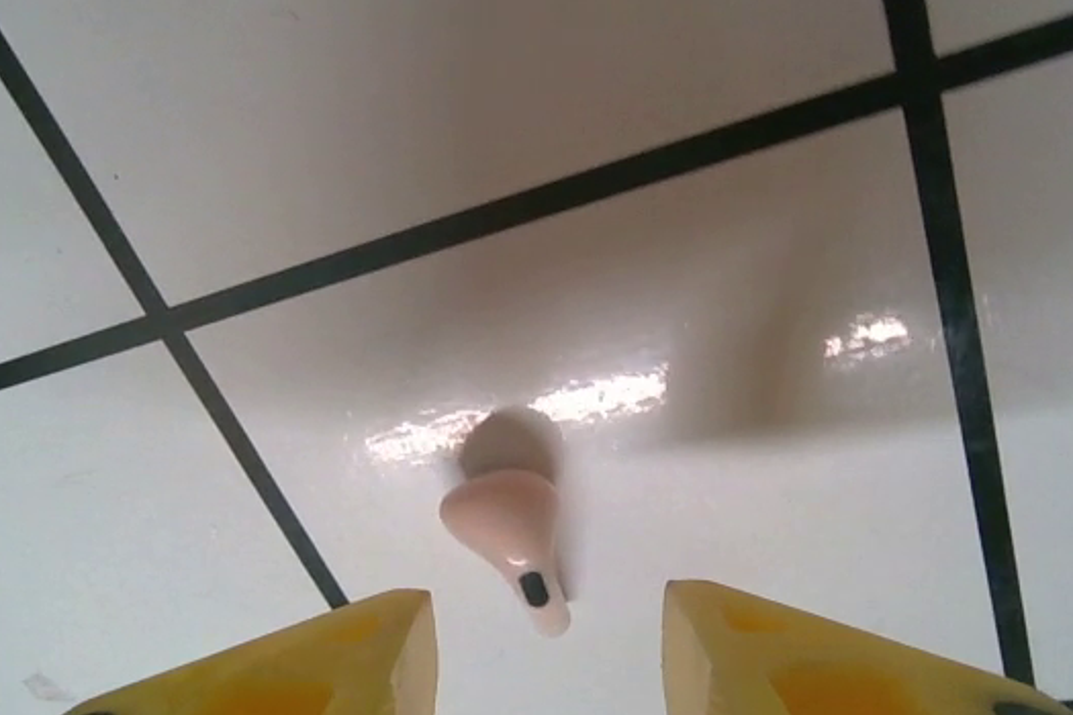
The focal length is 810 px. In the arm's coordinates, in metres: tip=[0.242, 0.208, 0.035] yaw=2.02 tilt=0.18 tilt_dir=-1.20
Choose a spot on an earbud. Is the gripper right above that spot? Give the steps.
Earbud: at (509, 532)
Spot straight below the gripper: (574, 500)
Gap right in the picture: about -0.008 m
Gap up in the picture: about -0.001 m
Picture right, in the arm's axes = (cos(yaw), sin(yaw)) = (cos(2.02), sin(2.02)) = (-0.434, 0.901)
Picture up, in the arm's axes = (-sin(yaw), cos(yaw)) = (-0.901, -0.434)
Move = gap right * picture right + gap up * picture up = -0.008 * (-0.434, 0.901) + (-0.001) * (-0.901, -0.434) = (0.004, -0.007) m
New position = tip + move = (0.242, 0.208) + (0.004, -0.007) = (0.246, 0.201) m
Distance to move = sqrt(0.004^2 + (-0.007)^2) = 0.008 m
Lined up (within 0.02 m)? 0.008 < 0.02, so yes
